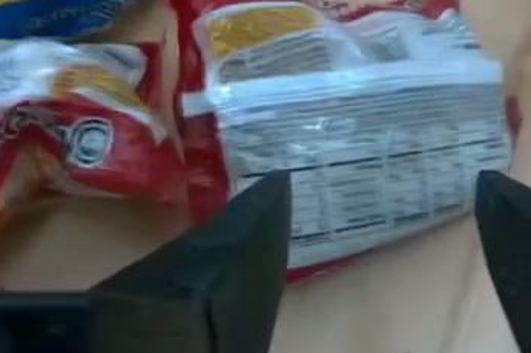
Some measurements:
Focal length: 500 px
| fingertips to the red-silver Maruchan packet @ column 338, row 92 (cm; use signs: + is right and down and forward) | -1.1, -0.3, +6.0 |
